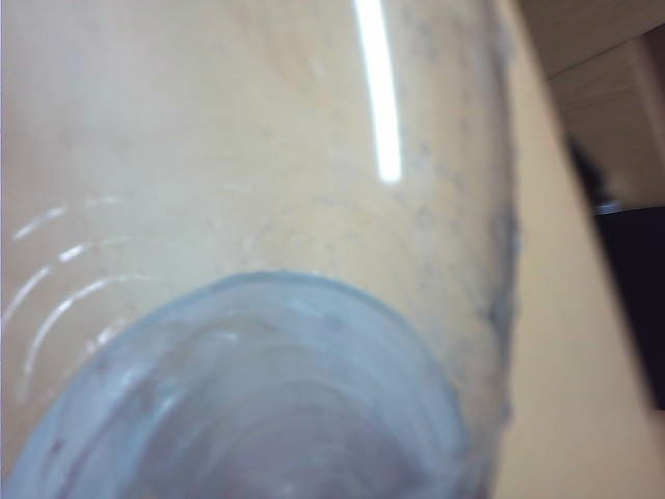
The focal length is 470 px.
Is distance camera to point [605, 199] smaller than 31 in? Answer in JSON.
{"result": false}

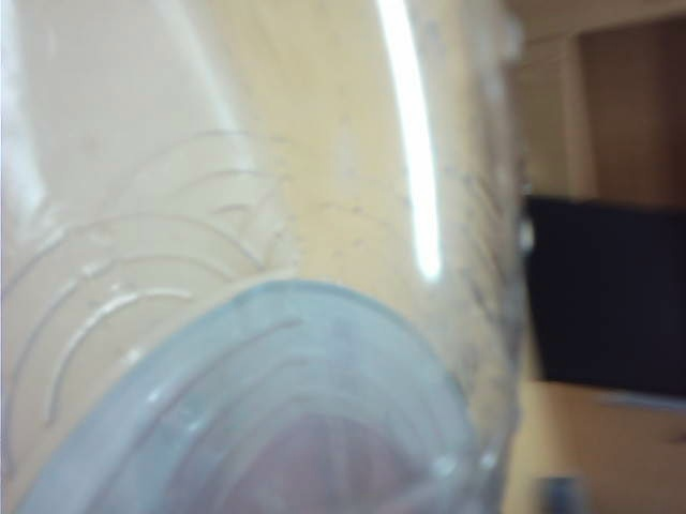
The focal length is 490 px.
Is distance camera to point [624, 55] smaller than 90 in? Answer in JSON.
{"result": true}

